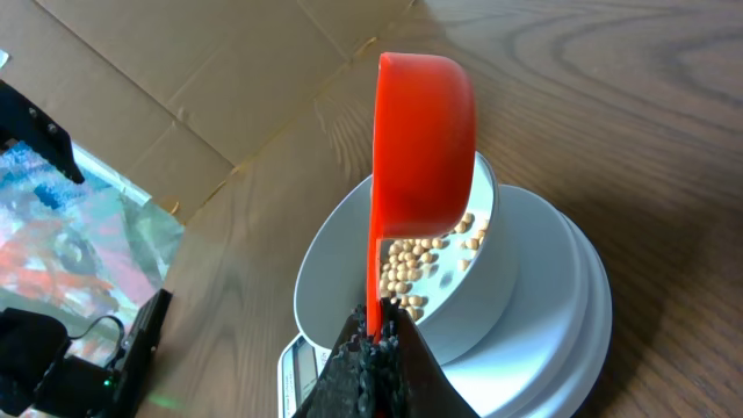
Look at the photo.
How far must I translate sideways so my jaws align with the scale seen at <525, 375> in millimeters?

The arm's lateral step to align the jaws with the scale seen at <525, 375> is 61 millimeters right.

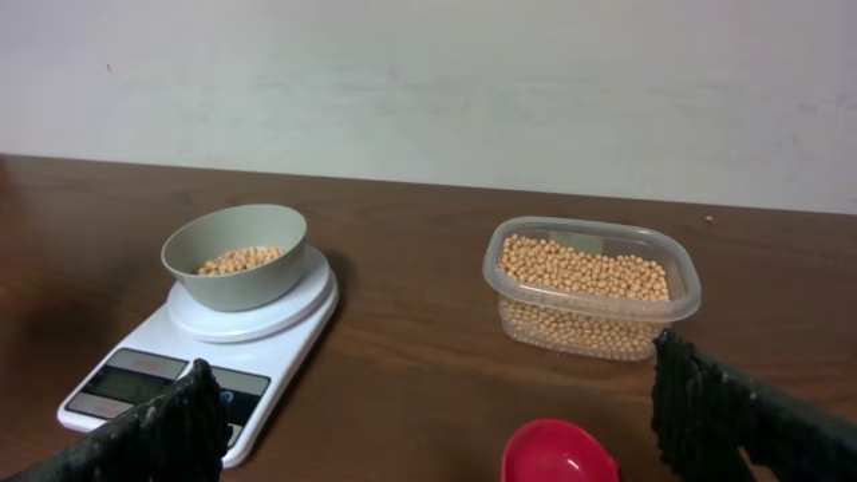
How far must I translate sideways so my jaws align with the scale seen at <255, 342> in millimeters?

The arm's lateral step to align the jaws with the scale seen at <255, 342> is 138 millimeters left.

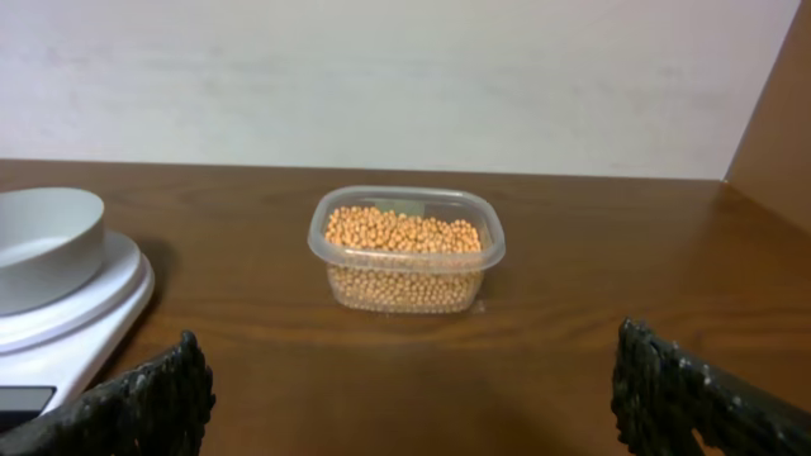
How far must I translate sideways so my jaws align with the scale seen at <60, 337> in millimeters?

The arm's lateral step to align the jaws with the scale seen at <60, 337> is 238 millimeters left.

